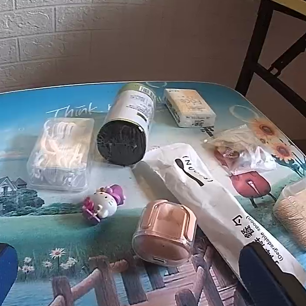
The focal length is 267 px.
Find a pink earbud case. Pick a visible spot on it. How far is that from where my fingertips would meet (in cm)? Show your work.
Where the fingertips would meet: at (128, 237), depth ≈ 13.1 cm
Pink earbud case: at (164, 234), depth ≈ 16.8 cm
Ahead = object depth − fingertip depth = 16.8 − 13.1 = 3.7 cm
Right of the fingertips ≈ 2.3 cm
Down from the fingertips ≈ 0.8 cm
Straight-line distance = √(ahead² + right² + down²) = √(3.7² + 2.3² + 0.8²) = 4.4 cm
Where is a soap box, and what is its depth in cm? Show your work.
Pixel: (189, 106)
Edges: (168, 108), (211, 108)
Size in the image = 211 − 168 = 43 px
Actual size ≈ 5.4 cm
Distance = focal length × actual size / size in the image = 267 × 5.4 / 43 = 33.5 cm
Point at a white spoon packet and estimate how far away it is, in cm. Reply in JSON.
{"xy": [220, 208], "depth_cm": 19.8}
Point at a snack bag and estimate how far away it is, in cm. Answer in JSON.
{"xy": [241, 151], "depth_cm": 27.0}
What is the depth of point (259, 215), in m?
0.22
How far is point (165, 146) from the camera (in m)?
0.26
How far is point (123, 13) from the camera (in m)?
0.63
